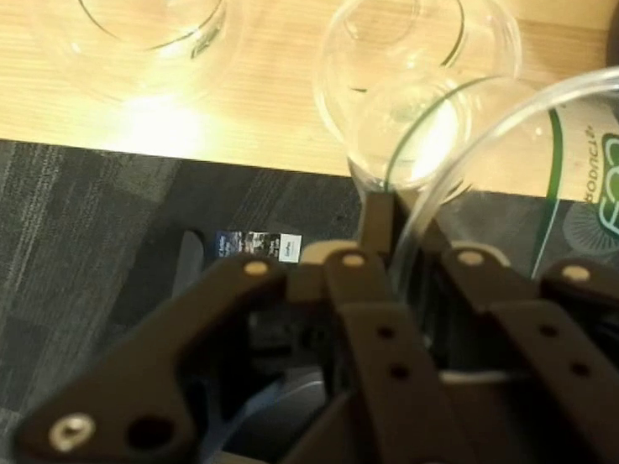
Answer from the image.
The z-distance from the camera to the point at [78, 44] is 38 centimetres.
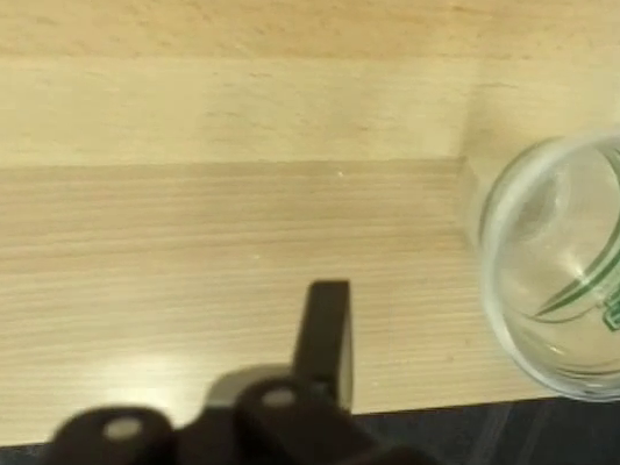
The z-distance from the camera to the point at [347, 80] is 36 centimetres.
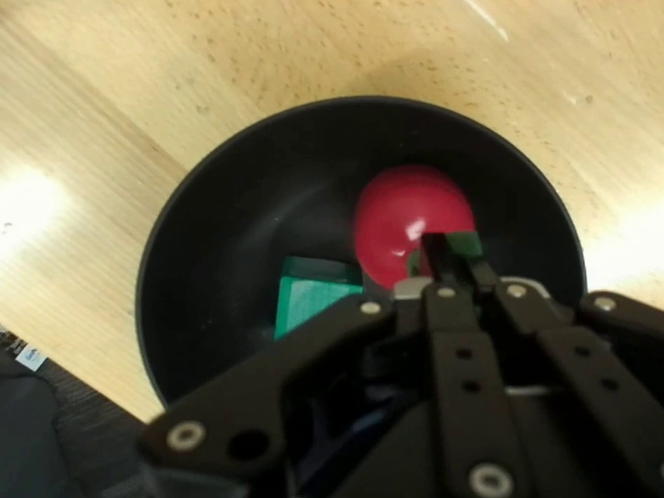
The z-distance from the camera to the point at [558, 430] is 8 centimetres.
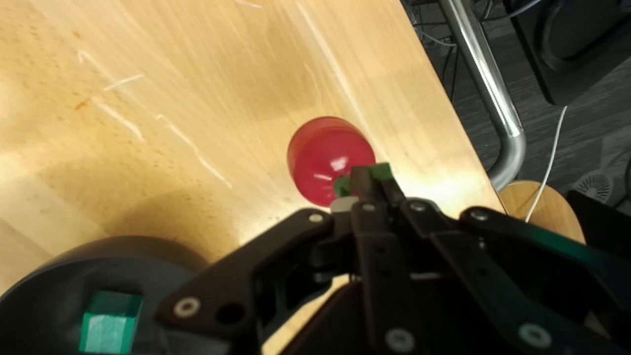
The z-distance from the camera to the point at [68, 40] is 25 centimetres.
